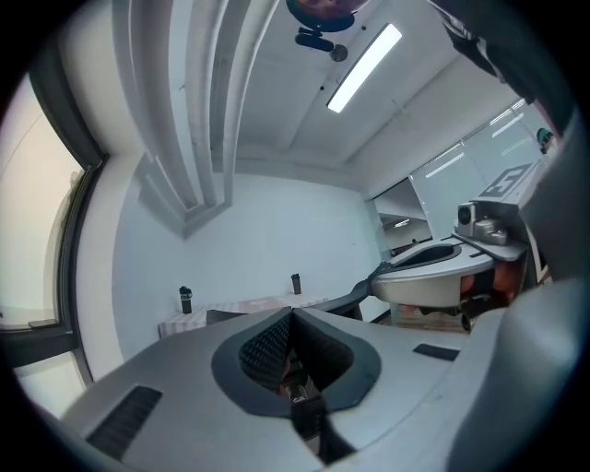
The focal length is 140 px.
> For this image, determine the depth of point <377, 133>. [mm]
2331
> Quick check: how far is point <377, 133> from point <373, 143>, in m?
0.239
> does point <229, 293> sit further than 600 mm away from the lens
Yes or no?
Yes
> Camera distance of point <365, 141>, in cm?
253.4
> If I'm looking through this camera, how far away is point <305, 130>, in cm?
222.0
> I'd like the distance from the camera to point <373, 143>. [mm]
2473
